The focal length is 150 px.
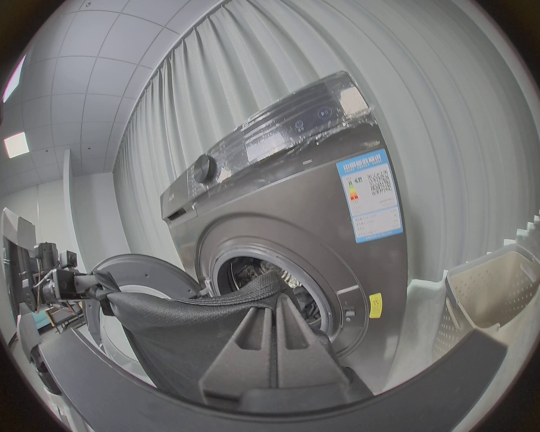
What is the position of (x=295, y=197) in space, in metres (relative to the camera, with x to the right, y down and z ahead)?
(0.036, -0.026, 0.212)

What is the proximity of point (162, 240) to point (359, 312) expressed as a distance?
1952 millimetres

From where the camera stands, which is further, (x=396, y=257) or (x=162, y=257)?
(x=162, y=257)

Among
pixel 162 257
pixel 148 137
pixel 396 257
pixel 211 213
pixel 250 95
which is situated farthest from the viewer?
pixel 162 257

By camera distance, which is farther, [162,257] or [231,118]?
[162,257]

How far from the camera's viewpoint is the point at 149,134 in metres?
1.306

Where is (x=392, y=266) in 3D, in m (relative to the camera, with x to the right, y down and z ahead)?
(0.176, 0.074, 0.166)

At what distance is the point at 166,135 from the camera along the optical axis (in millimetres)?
1126

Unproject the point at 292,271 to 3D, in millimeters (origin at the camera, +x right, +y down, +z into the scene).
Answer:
(38, 101, 250)

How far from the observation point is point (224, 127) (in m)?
0.870

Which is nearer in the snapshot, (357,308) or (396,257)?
(396,257)

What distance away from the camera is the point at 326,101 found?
0.157m

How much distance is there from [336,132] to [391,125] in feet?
2.281

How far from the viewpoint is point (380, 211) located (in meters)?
0.163

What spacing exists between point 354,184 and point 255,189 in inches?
5.88

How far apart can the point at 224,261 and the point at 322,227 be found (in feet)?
0.793

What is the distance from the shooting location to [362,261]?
0.187 meters

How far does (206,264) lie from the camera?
382 mm

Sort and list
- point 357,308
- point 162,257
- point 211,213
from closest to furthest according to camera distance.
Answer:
point 357,308
point 211,213
point 162,257

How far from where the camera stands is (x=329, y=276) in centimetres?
22.2

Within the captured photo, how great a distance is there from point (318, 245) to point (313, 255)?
2.2 cm

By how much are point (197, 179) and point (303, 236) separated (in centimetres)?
23.7

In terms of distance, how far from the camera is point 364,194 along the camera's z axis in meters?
0.168
